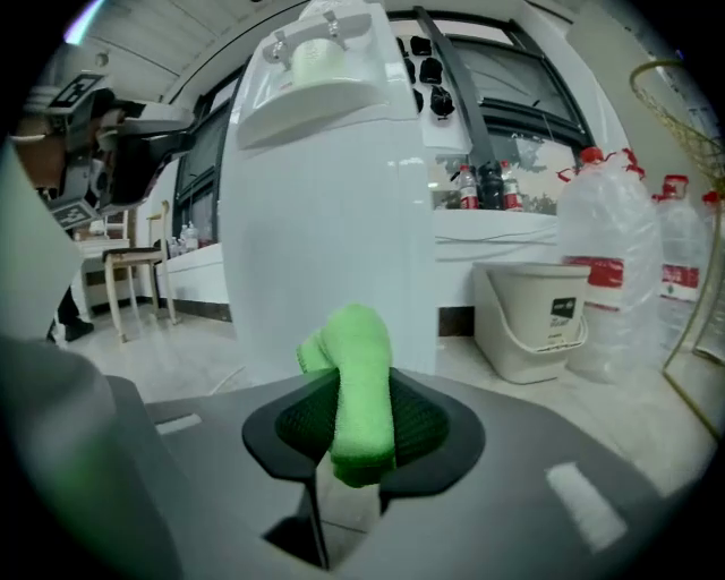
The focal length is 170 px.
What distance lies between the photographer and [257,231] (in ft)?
0.64

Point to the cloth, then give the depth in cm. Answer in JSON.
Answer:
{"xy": [360, 385], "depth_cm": 8.7}

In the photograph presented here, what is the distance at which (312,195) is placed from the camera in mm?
172

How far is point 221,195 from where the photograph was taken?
200 mm

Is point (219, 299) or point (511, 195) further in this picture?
point (219, 299)

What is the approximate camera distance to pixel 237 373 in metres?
0.32

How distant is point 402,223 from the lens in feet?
0.52

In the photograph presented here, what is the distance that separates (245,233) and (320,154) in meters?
0.14

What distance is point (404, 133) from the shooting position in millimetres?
141

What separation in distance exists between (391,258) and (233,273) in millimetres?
225

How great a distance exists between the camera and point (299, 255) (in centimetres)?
18.7

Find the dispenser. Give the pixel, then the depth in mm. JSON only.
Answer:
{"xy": [329, 204], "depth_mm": 170}

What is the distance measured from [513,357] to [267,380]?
0.42 meters

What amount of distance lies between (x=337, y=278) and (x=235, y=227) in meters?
0.17

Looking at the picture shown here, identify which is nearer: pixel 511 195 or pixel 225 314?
pixel 511 195

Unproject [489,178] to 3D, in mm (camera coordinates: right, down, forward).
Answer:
(424, -371, 445)

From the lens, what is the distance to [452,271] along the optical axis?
0.46m

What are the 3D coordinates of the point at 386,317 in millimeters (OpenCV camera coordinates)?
(23, 33, 179)

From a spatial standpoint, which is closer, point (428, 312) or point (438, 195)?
point (428, 312)
